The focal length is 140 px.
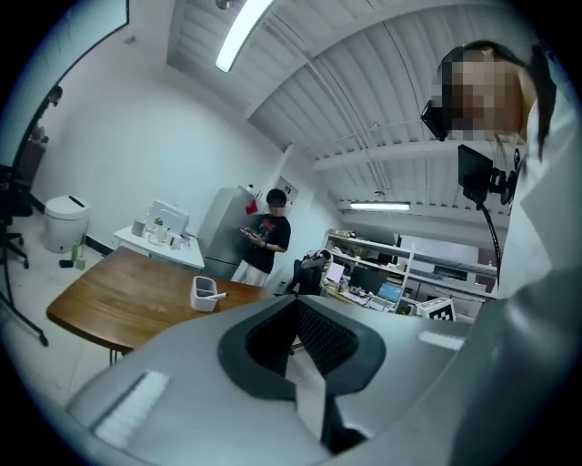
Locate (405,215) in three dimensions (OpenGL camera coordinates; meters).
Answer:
(2.787, 0.393, -2.884)

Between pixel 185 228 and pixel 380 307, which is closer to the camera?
pixel 185 228

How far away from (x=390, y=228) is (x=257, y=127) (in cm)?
373.8

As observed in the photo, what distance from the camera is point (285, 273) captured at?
2.83m

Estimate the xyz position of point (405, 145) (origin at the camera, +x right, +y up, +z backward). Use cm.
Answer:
(151.9, 117.4, -138.5)

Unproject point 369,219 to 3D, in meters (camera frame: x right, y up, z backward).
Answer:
(2.081, 0.305, -3.491)

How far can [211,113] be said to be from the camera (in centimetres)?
148.5

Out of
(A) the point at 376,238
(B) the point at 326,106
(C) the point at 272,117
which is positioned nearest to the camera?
(B) the point at 326,106

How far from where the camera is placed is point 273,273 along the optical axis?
2611 mm

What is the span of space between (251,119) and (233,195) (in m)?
1.62

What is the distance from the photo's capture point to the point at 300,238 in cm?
301.0

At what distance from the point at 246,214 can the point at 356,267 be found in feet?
7.04

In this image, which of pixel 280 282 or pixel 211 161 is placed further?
pixel 280 282

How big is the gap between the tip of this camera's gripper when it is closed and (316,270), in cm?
157.1

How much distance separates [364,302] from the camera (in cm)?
172.9

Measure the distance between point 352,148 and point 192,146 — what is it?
2462 millimetres

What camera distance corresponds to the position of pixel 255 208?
5.281ft

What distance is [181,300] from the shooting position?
41.7 centimetres

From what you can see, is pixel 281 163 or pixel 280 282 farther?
pixel 280 282

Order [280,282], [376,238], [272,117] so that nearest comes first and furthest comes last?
[272,117], [280,282], [376,238]

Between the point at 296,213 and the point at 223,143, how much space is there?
171.7cm

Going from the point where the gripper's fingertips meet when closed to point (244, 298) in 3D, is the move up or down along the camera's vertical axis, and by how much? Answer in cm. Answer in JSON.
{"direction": "down", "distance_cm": 33.9}

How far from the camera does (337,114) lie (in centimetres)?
148.4

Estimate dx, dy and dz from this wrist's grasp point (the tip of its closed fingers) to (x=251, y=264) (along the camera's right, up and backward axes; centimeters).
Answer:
(-45.3, -29.7, -126.5)

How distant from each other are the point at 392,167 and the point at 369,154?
24.76 inches

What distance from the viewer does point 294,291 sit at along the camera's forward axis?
233.5cm

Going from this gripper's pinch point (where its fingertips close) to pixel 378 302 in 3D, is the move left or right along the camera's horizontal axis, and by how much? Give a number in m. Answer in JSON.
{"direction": "right", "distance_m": 1.213}
